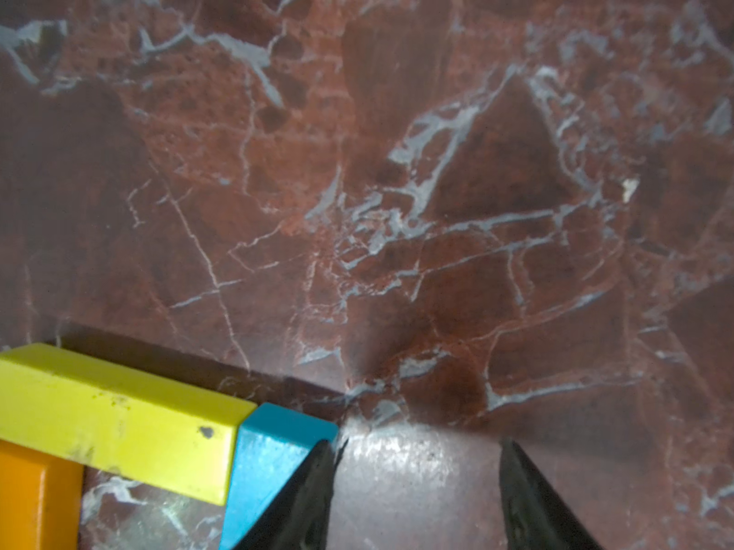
(1) Shift needed to aim at the teal-blue block @ (278, 434), excluding any forward motion (millimetres)?
Solution: 44 mm to the left and 1 mm up, then it's aligned.
(2) Up or down from the gripper's aim in the wrist cam: how far to the orange block @ (46, 503) (millimetres)?
Solution: Go 31 mm down.
(3) Report the horizontal and vertical correction that brings the gripper in line with the yellow block @ (137, 425). Give it in millimetres.
Solution: 92 mm to the left and 1 mm up.
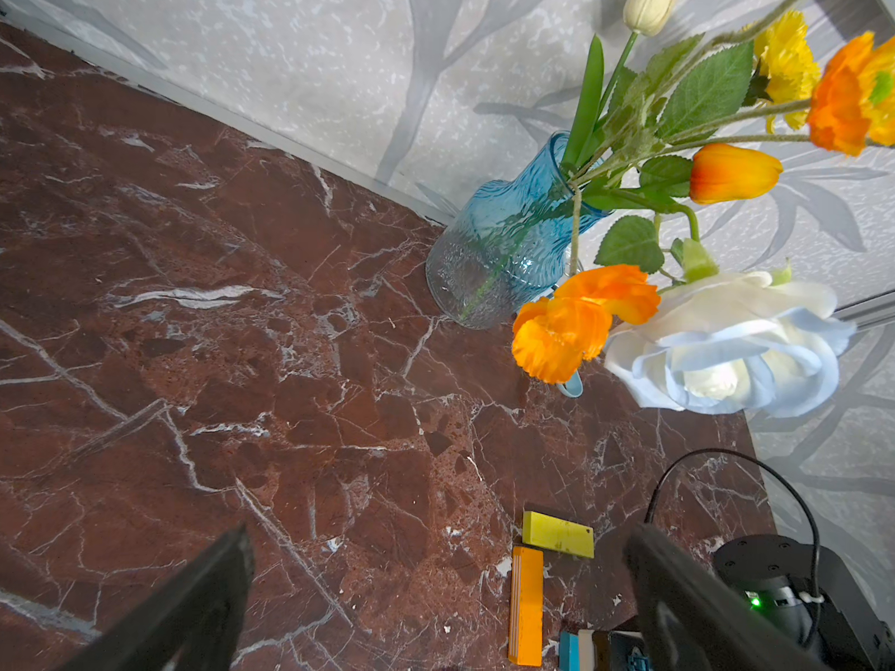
(4) Shift needed to aim at the orange block, excluding any forward motion (millimetres)?
Solution: 82 mm to the right and 284 mm down, then it's aligned.
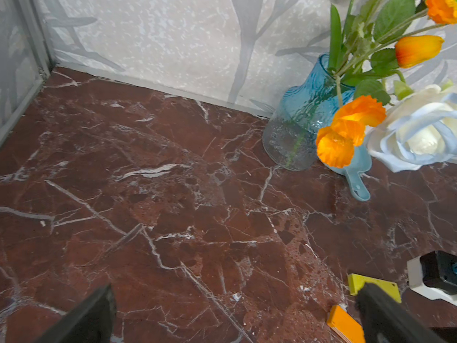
(5) Shift needed to aim at the orange block @ (340, 320), excluding any forward motion (millimetres)?
Solution: 154 mm to the right and 275 mm down, then it's aligned.
